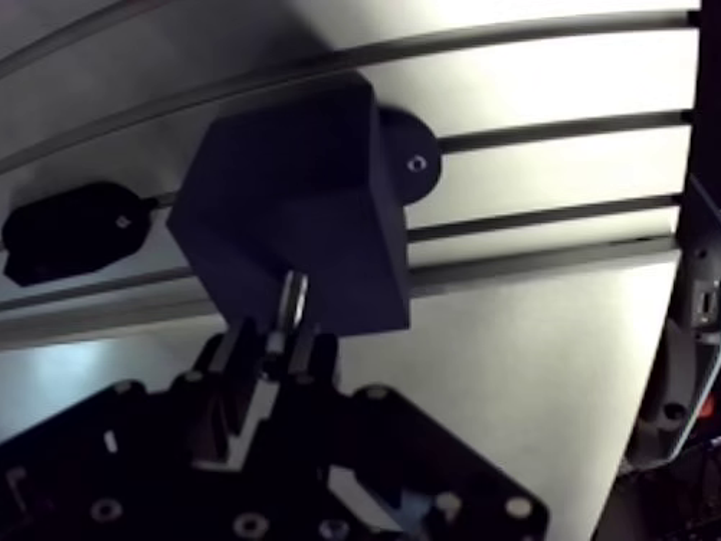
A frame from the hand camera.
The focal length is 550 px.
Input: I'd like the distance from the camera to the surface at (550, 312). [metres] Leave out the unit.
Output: 0.299
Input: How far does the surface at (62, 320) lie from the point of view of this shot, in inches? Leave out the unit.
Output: 13.5
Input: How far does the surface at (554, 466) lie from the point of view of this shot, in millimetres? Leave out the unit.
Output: 437
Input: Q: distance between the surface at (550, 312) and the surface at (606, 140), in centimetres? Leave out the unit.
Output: 10.8
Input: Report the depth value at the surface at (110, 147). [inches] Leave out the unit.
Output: 9.7
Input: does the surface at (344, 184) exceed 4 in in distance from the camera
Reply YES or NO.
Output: YES
